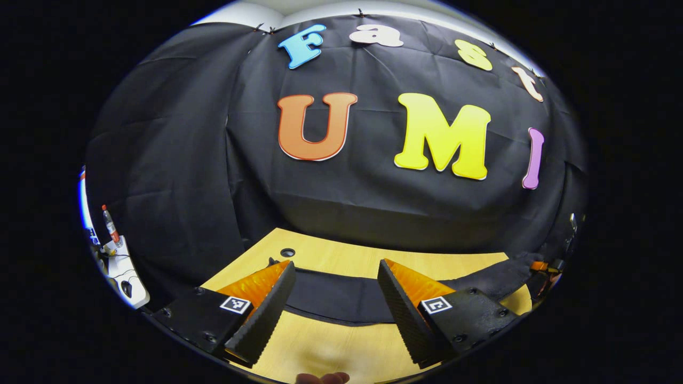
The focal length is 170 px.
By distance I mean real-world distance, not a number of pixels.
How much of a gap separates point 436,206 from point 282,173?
0.580m

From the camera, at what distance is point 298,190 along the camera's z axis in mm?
620

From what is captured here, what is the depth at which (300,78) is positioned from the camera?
51.8 centimetres

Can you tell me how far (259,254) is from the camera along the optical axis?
498mm

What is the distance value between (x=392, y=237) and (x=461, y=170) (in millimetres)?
366

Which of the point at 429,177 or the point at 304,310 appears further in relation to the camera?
the point at 429,177

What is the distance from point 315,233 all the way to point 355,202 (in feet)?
0.790

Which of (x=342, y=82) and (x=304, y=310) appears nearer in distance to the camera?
(x=304, y=310)

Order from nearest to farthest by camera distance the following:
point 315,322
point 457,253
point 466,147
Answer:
1. point 315,322
2. point 466,147
3. point 457,253

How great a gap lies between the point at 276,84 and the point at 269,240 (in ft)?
2.435

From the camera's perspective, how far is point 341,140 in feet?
1.763

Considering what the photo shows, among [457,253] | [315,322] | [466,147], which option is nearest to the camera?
[315,322]

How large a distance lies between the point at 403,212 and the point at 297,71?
30.13 inches

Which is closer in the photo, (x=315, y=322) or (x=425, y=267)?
(x=315, y=322)

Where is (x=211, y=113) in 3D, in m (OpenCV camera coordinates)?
(-0.560, -0.407, 0.498)

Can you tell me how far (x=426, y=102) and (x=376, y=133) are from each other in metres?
0.223

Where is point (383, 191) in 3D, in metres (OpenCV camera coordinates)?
(0.142, -0.018, 0.544)

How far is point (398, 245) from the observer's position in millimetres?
595

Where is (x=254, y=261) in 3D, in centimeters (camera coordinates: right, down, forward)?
(-27.0, 23.3, 45.5)

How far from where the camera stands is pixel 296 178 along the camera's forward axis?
0.613 m

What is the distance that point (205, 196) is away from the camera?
0.577 meters

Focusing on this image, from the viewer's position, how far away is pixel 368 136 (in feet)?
1.683

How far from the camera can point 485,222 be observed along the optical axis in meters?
0.470
